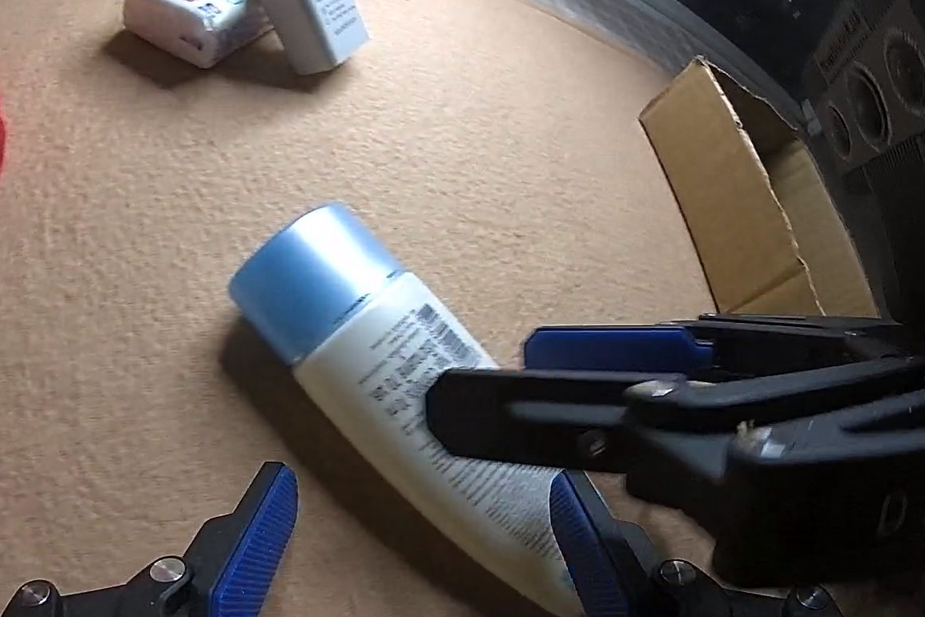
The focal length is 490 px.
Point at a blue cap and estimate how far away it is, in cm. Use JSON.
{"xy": [321, 267], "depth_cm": 11.6}
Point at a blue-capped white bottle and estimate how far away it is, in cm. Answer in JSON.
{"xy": [361, 332], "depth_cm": 11.5}
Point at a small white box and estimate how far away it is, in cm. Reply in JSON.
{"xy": [191, 6], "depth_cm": 14.1}
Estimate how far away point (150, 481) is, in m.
0.114
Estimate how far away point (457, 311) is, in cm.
17.4
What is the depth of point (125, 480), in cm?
11.1
